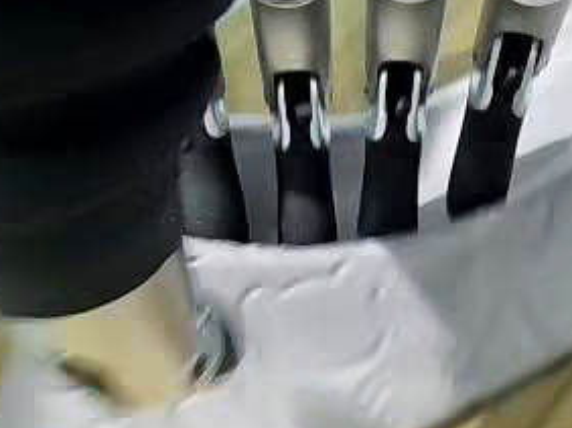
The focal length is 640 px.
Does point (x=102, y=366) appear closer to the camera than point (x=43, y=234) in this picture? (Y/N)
N
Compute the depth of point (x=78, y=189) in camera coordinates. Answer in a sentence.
It's about 6.6 cm away.
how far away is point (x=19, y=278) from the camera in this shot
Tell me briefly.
Maybe 7.5 cm.
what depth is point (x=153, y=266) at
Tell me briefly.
Roughly 8.3 cm.
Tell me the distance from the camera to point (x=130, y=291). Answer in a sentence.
The camera is 8.2 cm from point (x=130, y=291).
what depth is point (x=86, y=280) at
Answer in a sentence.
Point (x=86, y=280) sits about 7.8 cm away.
